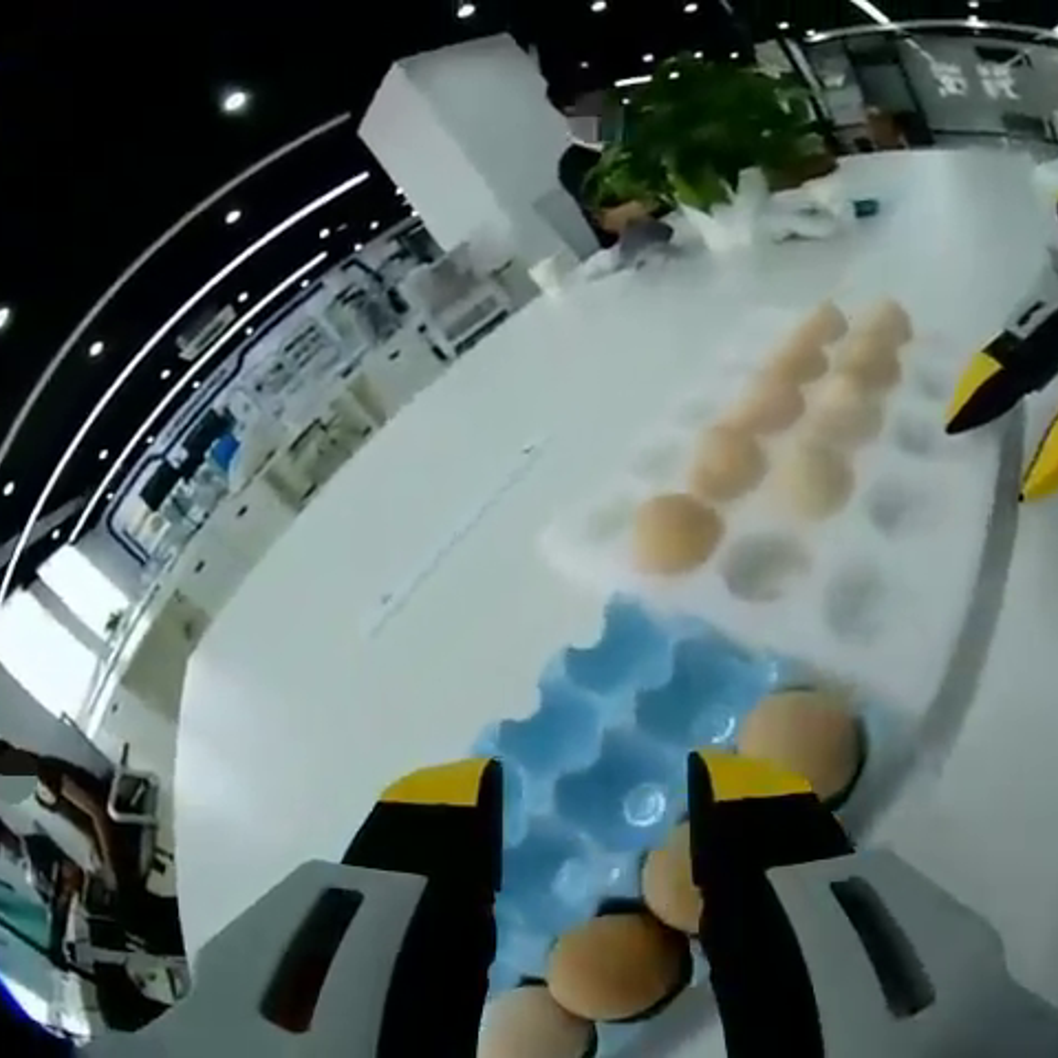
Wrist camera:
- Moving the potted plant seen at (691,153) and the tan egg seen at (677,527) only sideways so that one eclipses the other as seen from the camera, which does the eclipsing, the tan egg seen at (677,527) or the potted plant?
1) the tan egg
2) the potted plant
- 1)
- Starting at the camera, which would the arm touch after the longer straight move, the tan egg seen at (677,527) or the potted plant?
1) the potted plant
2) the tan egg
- 1)
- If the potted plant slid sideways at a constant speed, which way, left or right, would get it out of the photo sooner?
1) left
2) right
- 2)
